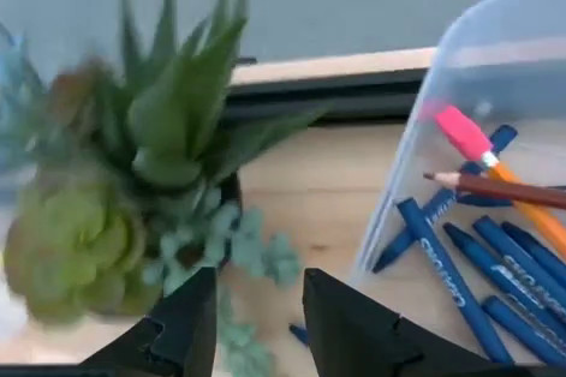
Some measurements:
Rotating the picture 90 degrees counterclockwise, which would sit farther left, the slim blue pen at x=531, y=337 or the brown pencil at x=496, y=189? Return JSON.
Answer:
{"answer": "the brown pencil"}
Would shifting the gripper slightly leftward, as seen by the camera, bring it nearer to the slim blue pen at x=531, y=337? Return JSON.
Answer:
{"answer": "no"}
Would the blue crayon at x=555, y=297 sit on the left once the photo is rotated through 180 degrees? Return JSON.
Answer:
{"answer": "yes"}
